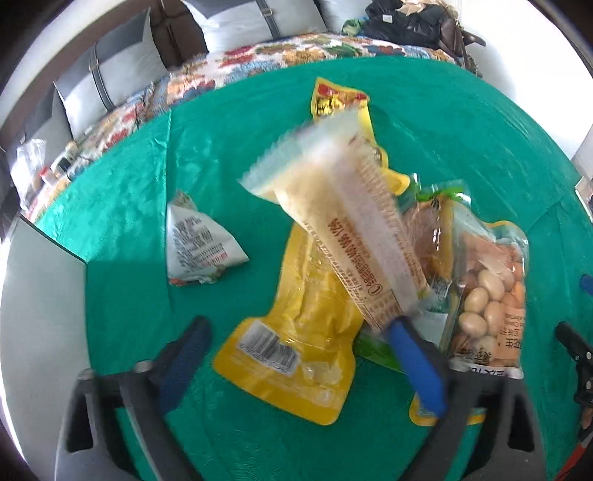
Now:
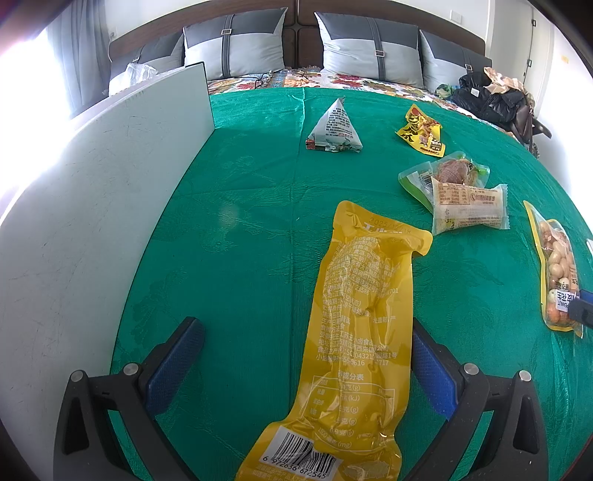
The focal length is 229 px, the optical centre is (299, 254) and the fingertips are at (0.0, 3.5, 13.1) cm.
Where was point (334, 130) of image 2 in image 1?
[192, 263]
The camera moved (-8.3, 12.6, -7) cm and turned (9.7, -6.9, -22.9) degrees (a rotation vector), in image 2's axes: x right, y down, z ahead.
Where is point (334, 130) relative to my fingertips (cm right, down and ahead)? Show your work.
In image 1: (192, 263)
Lens distortion: too large to triangulate
Depth ≈ 20.1 cm
Right of the camera ≈ 3.5 cm
Down from the camera ≈ -12.3 cm
From the fingertips = (right, down, depth) - fingertips = (3.5, -12.3, 20.1) - (0.0, 3.5, 13.1) = (3.5, -15.8, 7.0) cm
Between the fingers? no
